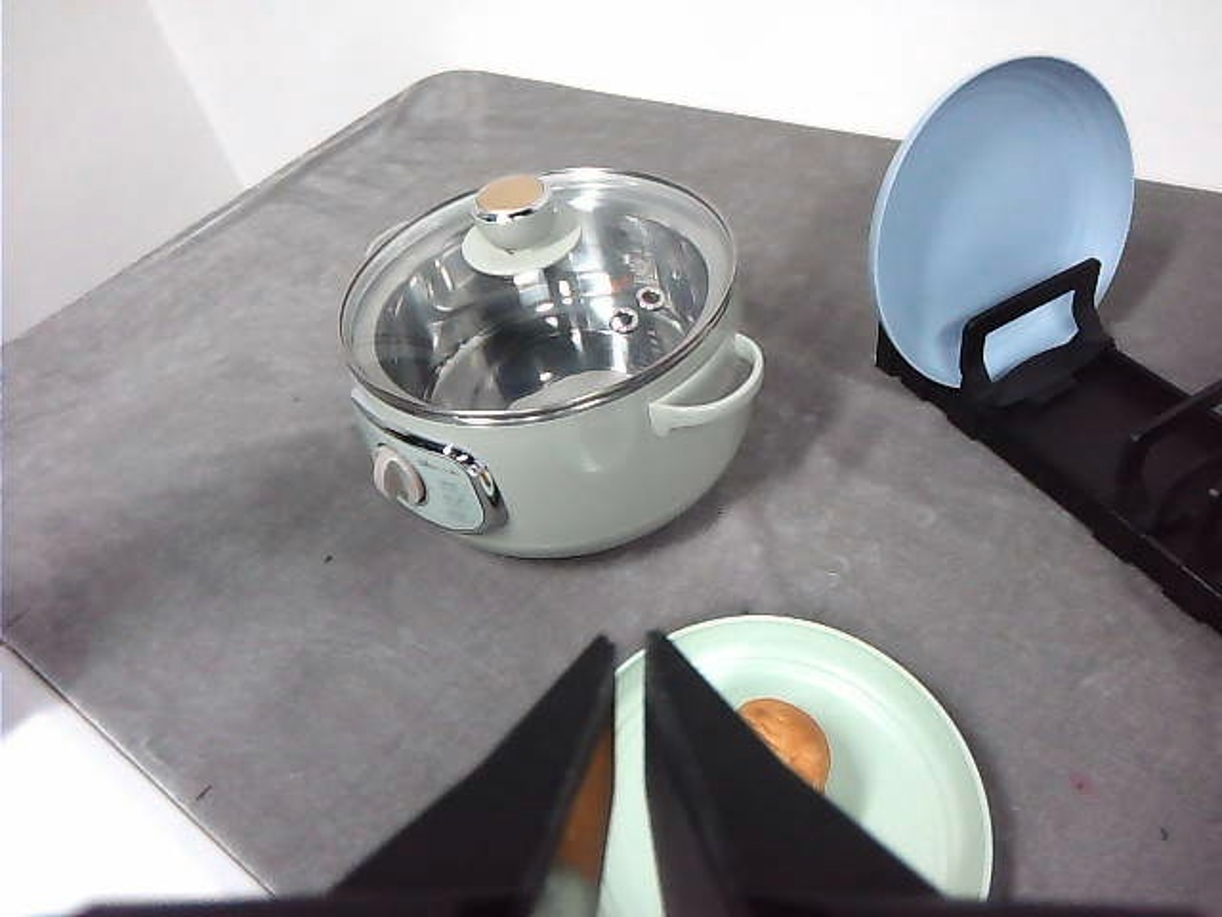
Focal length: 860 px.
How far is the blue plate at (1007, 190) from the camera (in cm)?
55.7
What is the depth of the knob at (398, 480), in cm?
47.8
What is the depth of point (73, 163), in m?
1.357
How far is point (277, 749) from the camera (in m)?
0.482
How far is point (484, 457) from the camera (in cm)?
45.5
